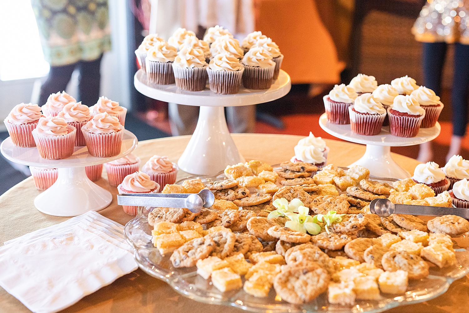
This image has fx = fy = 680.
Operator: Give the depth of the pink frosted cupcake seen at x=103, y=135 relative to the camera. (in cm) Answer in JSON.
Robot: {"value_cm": 113.1}
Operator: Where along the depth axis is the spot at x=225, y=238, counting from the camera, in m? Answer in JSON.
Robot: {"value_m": 0.988}
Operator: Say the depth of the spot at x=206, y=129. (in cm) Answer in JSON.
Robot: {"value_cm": 137.2}
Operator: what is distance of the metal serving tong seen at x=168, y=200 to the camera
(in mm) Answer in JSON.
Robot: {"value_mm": 1037}
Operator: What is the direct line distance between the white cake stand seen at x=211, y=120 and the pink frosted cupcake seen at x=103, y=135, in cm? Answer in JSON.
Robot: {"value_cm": 29.5}
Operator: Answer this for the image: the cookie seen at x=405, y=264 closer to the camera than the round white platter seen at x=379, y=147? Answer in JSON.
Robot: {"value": true}
